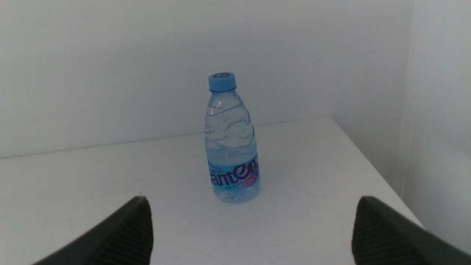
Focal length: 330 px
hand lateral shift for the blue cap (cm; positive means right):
-2.3
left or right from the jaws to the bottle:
left
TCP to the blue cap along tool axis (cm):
27.1
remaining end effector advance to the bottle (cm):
26.7
